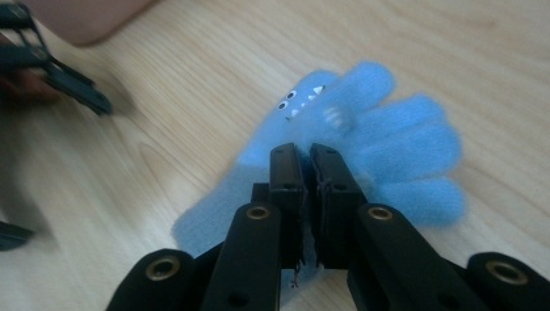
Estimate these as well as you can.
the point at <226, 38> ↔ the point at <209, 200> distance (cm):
12.3
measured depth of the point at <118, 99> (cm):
20.6
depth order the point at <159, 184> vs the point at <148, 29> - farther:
point at <148, 29>
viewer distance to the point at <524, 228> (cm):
14.5
